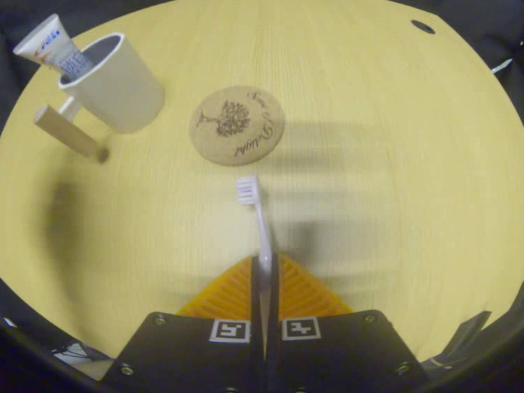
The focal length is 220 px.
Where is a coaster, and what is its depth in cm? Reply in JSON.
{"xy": [236, 127], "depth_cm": 20.2}
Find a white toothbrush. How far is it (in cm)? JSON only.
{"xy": [249, 184], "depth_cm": 15.7}
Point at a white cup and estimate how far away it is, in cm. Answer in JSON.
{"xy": [118, 92], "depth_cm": 15.3}
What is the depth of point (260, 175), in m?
0.191
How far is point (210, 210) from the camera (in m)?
0.182
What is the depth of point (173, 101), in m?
0.226
